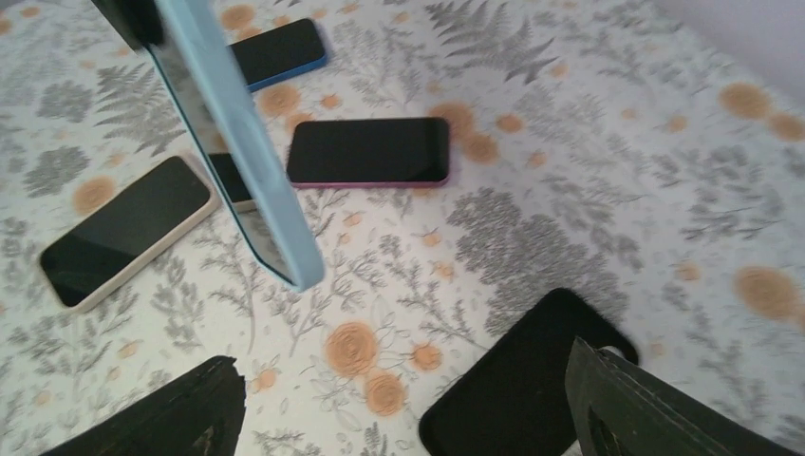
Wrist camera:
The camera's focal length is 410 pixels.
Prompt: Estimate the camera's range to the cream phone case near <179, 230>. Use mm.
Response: Roughly 347 millimetres.

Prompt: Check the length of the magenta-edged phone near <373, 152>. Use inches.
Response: Roughly 5.7 inches.

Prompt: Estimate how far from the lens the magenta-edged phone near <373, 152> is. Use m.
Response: Roughly 0.364 metres.

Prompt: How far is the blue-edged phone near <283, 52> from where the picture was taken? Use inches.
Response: Roughly 16.7 inches.

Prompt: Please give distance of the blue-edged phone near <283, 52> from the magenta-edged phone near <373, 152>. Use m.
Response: Roughly 0.165 metres.

